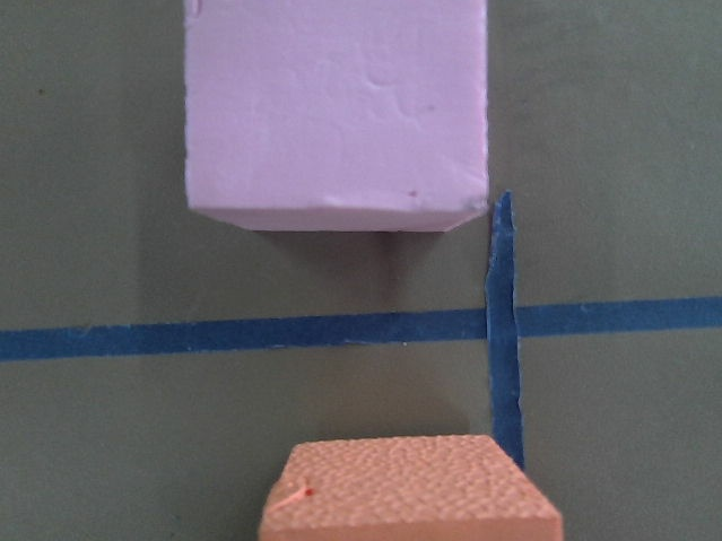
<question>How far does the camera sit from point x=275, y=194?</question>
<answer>4.2 inches</answer>
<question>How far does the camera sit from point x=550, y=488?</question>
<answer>6.6 inches</answer>
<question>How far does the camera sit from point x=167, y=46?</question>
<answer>6.6 inches</answer>
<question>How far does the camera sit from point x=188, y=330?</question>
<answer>6.6 inches</answer>
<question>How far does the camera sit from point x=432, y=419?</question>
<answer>6.6 inches</answer>
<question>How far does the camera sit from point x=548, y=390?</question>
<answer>6.6 inches</answer>
